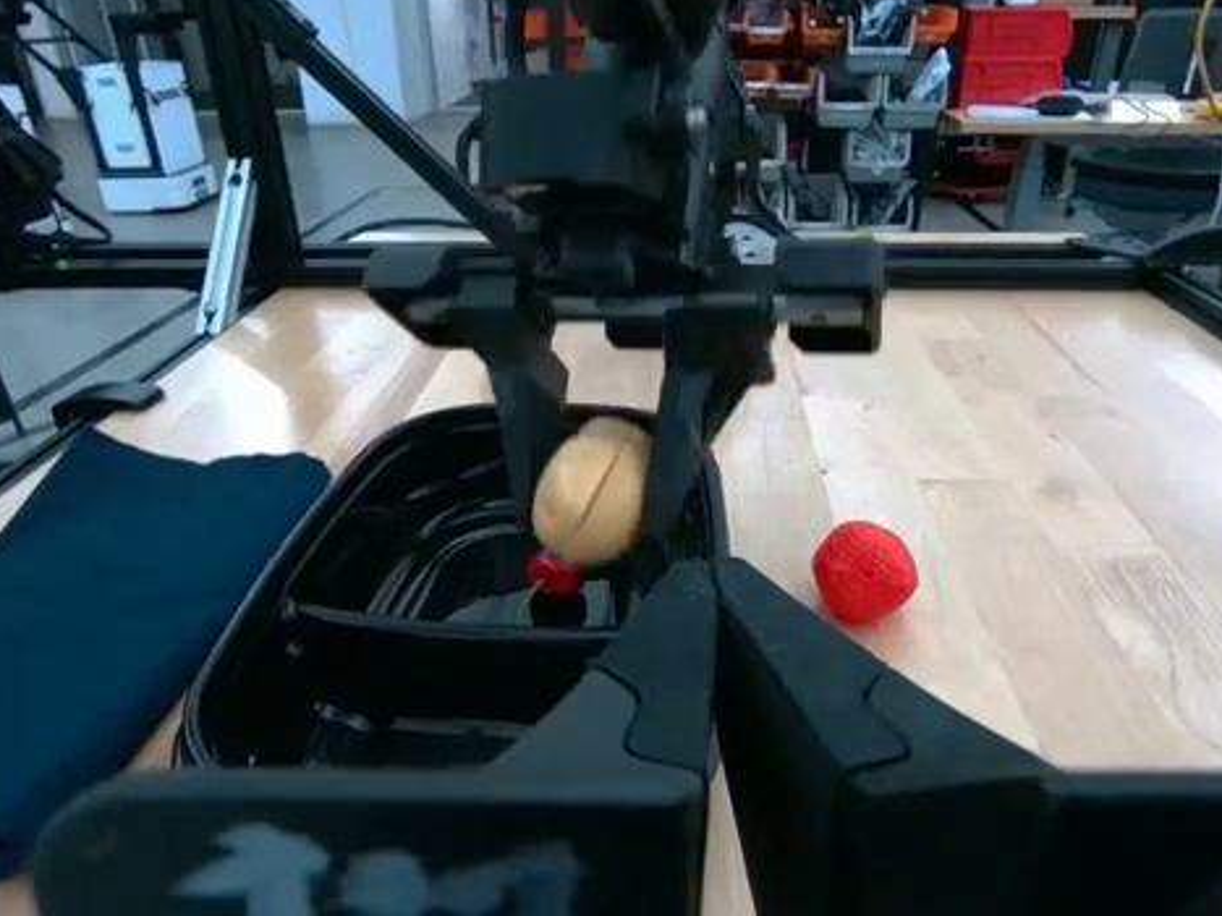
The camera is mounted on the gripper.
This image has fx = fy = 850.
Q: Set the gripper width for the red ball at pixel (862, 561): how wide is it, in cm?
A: 3.8 centimetres
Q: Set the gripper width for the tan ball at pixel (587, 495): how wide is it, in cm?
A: 3.4 centimetres
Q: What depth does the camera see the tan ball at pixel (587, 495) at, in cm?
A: 27.0 centimetres
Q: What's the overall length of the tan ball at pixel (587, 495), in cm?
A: 5.2 centimetres
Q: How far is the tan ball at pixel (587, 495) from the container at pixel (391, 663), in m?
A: 0.086 metres
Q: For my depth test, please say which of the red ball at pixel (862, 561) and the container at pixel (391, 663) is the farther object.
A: the red ball
